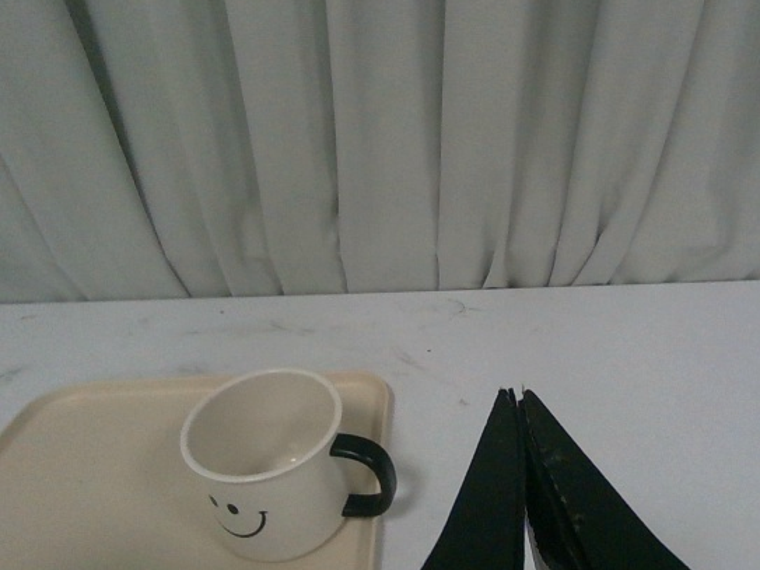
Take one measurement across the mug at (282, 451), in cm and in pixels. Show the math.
Real size ≈ 11.8 cm
Opposite edges: (244, 375), (326, 539)
Apparent size = sqrt((326 - 244)^2 + (539 - 375)^2) = 183 px
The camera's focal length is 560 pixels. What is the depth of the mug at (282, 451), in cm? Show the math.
Depth = focal length * real size / apparent size = 560 * 11.8 / 183 = 36.1 cm
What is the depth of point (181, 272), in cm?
59.9
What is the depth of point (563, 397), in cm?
47.7
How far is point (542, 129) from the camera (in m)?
0.505
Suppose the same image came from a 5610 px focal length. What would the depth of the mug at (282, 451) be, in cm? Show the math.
Depth = focal length * real size / apparent size = 5610 * 11.8 / 183 = 361.7 cm
